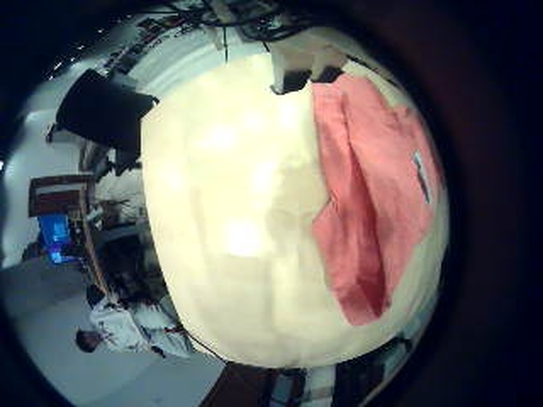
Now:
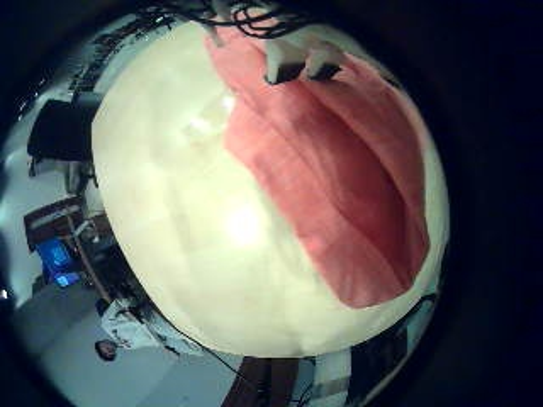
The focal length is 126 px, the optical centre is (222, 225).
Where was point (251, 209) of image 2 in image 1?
[310, 265]
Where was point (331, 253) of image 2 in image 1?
[347, 297]
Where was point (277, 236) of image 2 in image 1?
[318, 282]
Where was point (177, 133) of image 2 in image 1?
[274, 195]
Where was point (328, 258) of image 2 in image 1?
[345, 299]
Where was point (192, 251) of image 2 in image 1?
[254, 282]
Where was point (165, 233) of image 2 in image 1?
[232, 263]
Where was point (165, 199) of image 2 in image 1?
[245, 240]
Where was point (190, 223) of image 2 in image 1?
[263, 263]
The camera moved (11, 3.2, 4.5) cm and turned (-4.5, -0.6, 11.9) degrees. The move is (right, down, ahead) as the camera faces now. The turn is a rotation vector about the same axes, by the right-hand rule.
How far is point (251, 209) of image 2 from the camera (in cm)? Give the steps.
Same point in image 1: (310, 265)
Lens distortion: too large to triangulate
Depth by eye: about 11.1 cm
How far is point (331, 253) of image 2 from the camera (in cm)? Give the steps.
Same point in image 1: (347, 297)
Lens distortion: too large to triangulate
Depth by eye: about 6.2 cm
